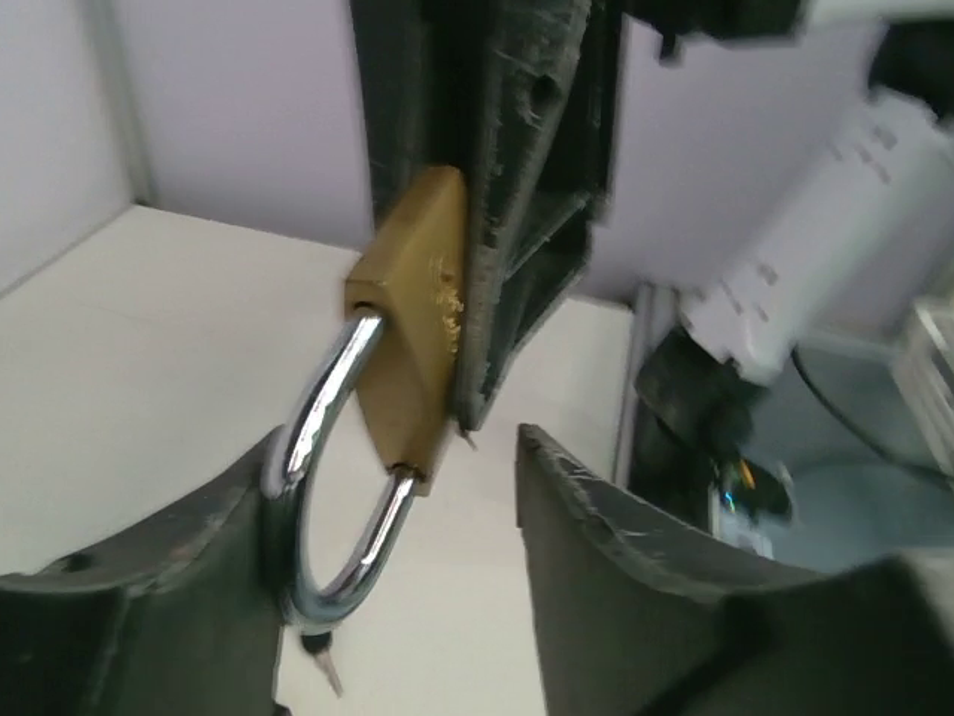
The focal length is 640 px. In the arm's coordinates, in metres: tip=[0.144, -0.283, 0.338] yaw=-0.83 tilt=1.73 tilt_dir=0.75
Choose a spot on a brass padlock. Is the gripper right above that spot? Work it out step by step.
Brass padlock: pixel (401, 284)
Going straight down, the gripper lands at: (409, 436)
Gap right in the picture ~ -0.003 m
Gap up in the picture ~ 0.004 m
Picture right, in the arm's axes = (cos(yaw), sin(yaw)) = (cos(-0.83), sin(-0.83)) = (0.675, -0.738)
Picture up, in the arm's axes = (-sin(yaw), cos(yaw)) = (0.738, 0.675)
Move = gap right * picture right + gap up * picture up = -0.003 * (0.675, -0.738) + 0.004 * (0.738, 0.675) = (0.001, 0.005) m
New position = tip + move = (0.144, -0.283) + (0.001, 0.005) = (0.145, -0.278) m
Distance to move = sqrt(0.001**2 + 0.005**2) = 0.005 m
Lined up (within 0.02 m)? 0.005 < 0.02, so yes
